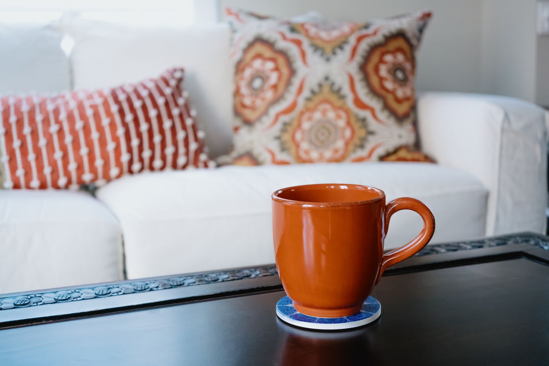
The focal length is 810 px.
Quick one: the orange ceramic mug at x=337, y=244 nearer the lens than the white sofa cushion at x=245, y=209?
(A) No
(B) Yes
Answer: (B) Yes
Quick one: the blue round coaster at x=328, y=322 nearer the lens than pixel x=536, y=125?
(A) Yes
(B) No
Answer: (A) Yes
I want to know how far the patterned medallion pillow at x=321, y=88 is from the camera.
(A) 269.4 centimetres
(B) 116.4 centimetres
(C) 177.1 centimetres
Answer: (C) 177.1 centimetres
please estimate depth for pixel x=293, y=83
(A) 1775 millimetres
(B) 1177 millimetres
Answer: (A) 1775 millimetres
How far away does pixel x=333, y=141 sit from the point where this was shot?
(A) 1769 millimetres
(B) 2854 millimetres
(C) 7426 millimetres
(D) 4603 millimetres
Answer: (A) 1769 millimetres
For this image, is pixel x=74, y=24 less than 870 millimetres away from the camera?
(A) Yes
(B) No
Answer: (B) No
